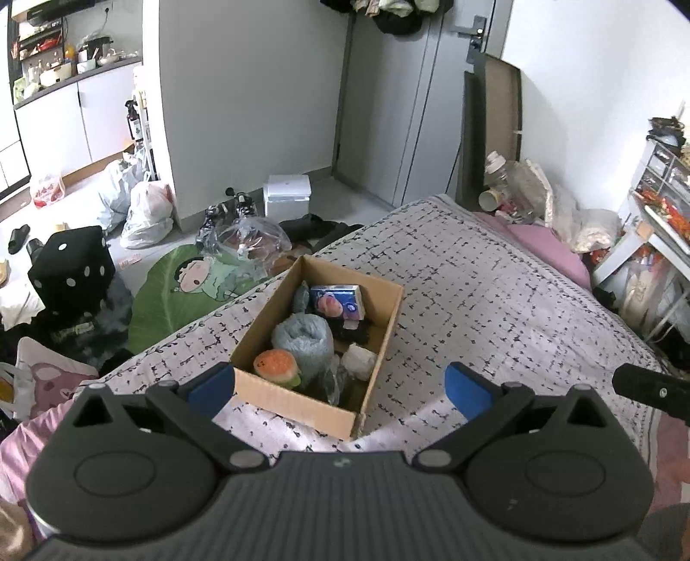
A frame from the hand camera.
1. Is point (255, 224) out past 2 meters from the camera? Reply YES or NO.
NO
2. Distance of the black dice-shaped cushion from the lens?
approx. 0.798 meters
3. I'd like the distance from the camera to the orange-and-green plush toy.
approx. 0.337 meters
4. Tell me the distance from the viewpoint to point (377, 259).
approx. 0.592 meters
